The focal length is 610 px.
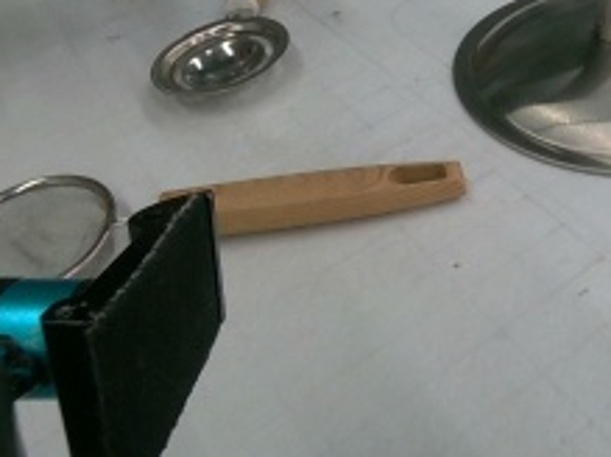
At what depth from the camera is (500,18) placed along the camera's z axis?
1.013 feet

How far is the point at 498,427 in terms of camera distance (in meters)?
0.172

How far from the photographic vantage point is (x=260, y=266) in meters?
0.235

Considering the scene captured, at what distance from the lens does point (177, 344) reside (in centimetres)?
8.4

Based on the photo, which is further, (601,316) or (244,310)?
(244,310)

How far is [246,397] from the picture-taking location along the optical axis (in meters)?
0.199

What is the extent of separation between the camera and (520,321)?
19.3cm

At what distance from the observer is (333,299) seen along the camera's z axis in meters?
0.217

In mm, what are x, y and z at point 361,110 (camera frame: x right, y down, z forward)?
(27, -57, 287)

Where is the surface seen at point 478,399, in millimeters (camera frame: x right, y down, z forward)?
(52, 52, 179)

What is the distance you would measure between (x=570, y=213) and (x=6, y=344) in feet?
0.647

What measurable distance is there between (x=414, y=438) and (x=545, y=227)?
9.3 cm

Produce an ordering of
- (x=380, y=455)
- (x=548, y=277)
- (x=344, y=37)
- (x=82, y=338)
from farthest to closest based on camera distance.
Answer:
(x=344, y=37) > (x=548, y=277) > (x=380, y=455) > (x=82, y=338)

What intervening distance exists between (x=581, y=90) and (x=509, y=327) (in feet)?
0.406

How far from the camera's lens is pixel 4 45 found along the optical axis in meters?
0.402

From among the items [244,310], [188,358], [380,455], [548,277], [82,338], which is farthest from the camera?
[244,310]

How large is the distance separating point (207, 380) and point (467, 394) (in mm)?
85

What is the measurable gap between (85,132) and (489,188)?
0.206 m

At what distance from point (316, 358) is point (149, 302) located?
0.434ft

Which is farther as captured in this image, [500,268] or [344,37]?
[344,37]

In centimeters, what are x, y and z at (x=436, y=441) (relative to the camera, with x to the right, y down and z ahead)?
(3.8, 6.2, 17.4)

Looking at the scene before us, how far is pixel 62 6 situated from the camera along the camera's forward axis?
0.425 m

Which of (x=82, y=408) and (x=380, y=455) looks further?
(x=380, y=455)
